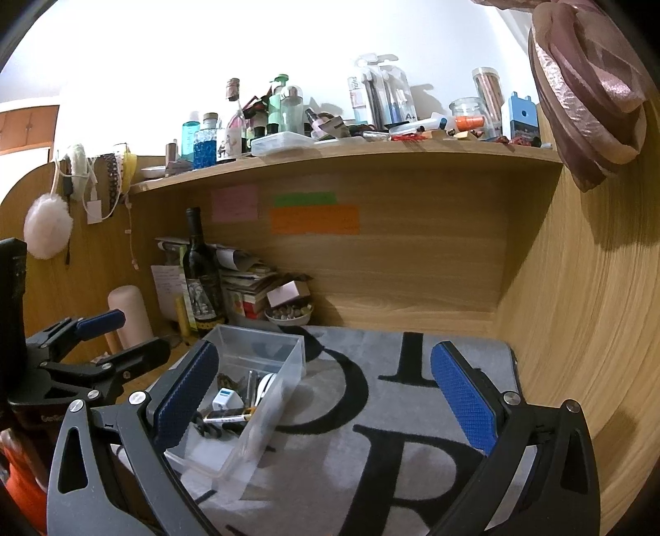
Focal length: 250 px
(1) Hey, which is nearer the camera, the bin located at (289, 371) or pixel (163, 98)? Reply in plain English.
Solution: Measured from the camera, the closer of the bin located at (289, 371) and pixel (163, 98) is the bin located at (289, 371).
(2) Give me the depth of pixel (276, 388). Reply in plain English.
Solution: Relative to the camera, pixel (276, 388) sits at a depth of 0.302 metres.
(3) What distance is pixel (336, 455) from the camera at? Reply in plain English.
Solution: Pixel (336, 455) appears at a camera distance of 0.252 metres.
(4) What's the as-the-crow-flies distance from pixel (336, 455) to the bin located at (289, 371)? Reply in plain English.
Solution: The real-world distance between pixel (336, 455) and the bin located at (289, 371) is approximately 0.137 metres.
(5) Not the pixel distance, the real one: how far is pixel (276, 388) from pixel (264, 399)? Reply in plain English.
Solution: Between pixel (276, 388) and pixel (264, 399), the distance is 0.040 metres.
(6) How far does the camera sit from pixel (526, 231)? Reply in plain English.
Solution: From the lens, pixel (526, 231) is about 0.324 metres away.
